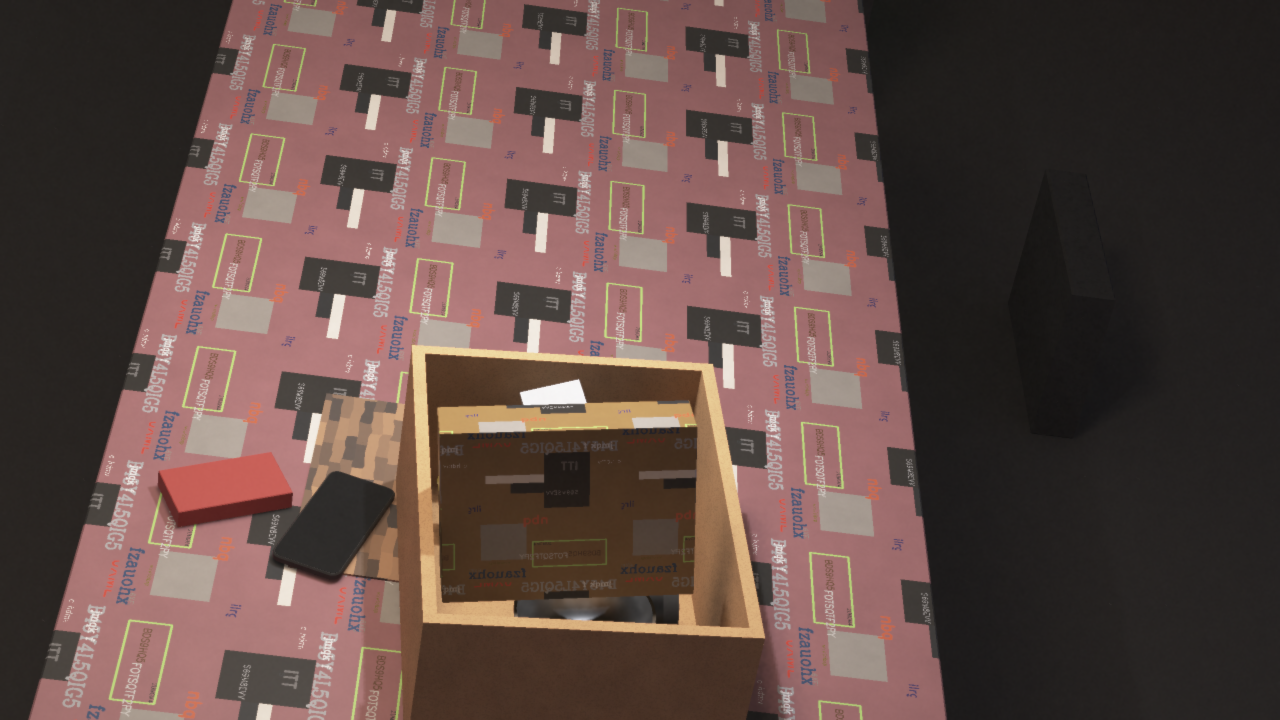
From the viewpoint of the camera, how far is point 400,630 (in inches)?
98.56

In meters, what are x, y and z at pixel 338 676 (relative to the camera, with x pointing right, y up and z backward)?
(-0.279, -0.293, -2.445)

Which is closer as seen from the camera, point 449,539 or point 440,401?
point 449,539

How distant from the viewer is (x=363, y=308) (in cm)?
291.6

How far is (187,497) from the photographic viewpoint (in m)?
2.586

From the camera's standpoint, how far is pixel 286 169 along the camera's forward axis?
10.227 ft

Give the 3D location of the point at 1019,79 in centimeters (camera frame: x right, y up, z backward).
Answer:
(78.9, 58.4, -549.8)

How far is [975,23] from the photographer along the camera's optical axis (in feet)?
18.599

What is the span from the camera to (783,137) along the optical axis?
131.70 inches

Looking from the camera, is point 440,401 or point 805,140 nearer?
point 440,401

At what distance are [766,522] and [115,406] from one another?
1763mm

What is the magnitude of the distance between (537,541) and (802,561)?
391 mm

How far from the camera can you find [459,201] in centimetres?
311.7

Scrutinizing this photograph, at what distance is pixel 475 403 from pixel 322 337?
12.21 inches

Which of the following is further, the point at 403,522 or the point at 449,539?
the point at 403,522

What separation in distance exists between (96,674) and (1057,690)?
6.396 feet

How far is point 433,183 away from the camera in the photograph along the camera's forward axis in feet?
10.301
